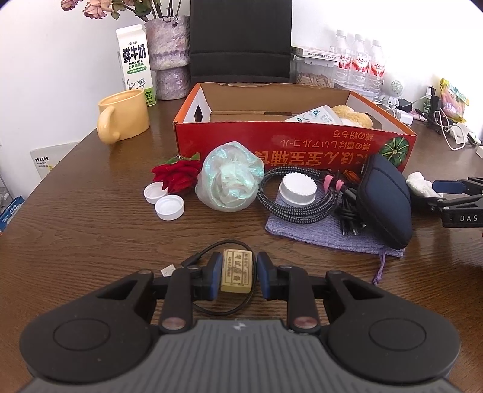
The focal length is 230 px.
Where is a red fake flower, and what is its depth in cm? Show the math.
Position in the image: (178, 175)
Endpoints: (172, 162), (185, 190)
Span in pixels = √((185 - 172)² + (190 - 162)²) = 31 px
True span ≈ 3.2 cm
Depth = focal length × true span / span in pixels = 230 × 3.2 / 31 = 23.7 cm
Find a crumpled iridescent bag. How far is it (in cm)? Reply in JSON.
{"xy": [229, 178], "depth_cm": 19.1}
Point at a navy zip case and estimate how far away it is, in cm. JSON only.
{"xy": [386, 199], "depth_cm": 17.0}
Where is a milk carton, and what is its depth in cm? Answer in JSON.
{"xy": [136, 63], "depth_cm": 43.8}
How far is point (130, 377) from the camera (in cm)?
3.5
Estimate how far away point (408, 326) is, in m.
0.046
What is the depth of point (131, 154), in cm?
32.7
